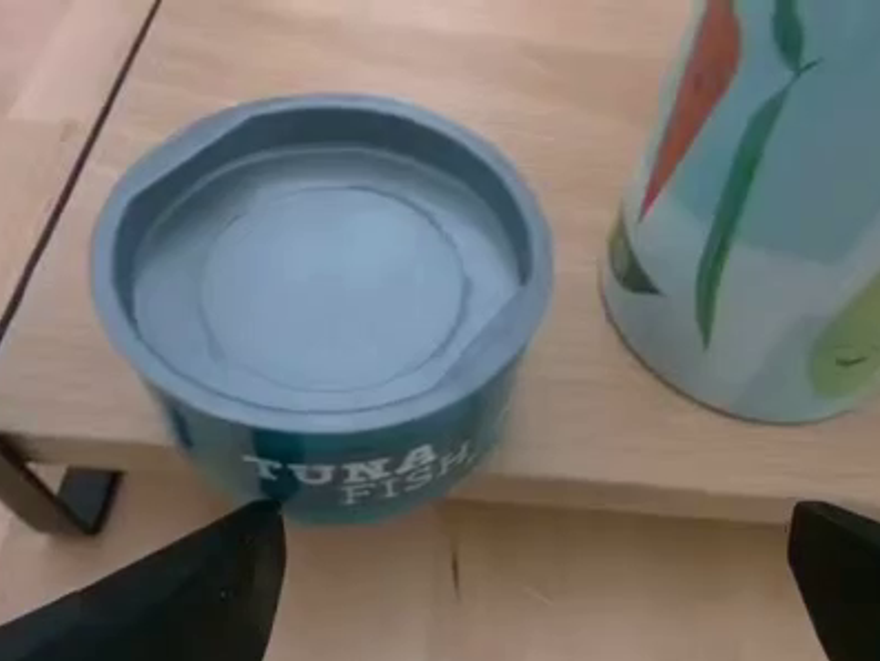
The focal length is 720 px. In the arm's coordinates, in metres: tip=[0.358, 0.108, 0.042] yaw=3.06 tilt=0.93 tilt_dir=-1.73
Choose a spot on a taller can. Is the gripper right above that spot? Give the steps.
Taller can: at (841, 202)
Where the gripper would land: (504, 627)
Gap right in the picture ~ 0.035 m
Gap up in the picture ~ 0.031 m
Picture right, in the arm's axes = (cos(yaw), sin(yaw)) = (cos(3.06), sin(3.06)) = (-0.997, 0.082)
Picture up, in the arm's axes = (-sin(yaw), cos(yaw)) = (-0.082, -0.997)
Move = gap right * picture right + gap up * picture up = 0.035 * (-0.997, 0.082) + 0.031 * (-0.082, -0.997) = (-0.037, -0.028) m
Target = tip + move = (0.358, 0.108) + (-0.037, -0.028) = (0.321, 0.080) m
Length of the move = sqrt((-0.037)**2 + (-0.028)**2) = 0.046 m
Lined up (within 0.02 m)? 0.046 >= 0.02, so no
